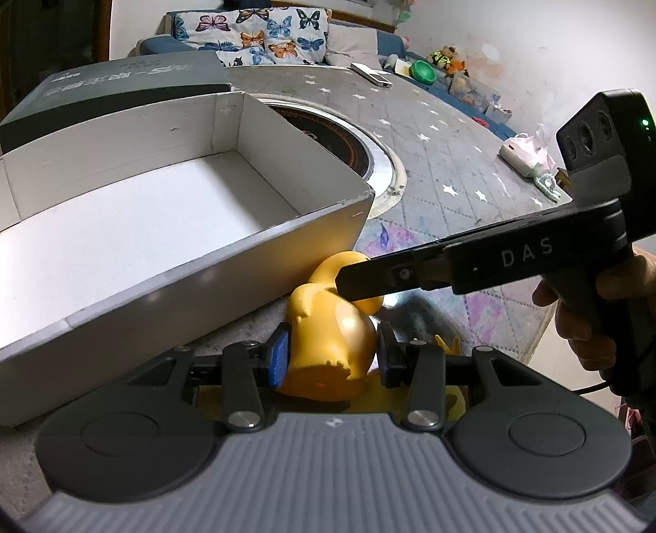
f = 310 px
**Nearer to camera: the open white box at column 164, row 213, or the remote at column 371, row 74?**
Closer: the open white box

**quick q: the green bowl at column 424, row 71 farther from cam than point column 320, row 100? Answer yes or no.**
Yes

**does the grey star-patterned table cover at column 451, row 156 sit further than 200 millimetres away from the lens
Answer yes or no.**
Yes

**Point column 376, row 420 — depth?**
Its depth is about 6.2 centimetres.

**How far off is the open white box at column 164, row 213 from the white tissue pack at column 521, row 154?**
approx 61.6 centimetres

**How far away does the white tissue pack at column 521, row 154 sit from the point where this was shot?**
About 50.6 centimetres.

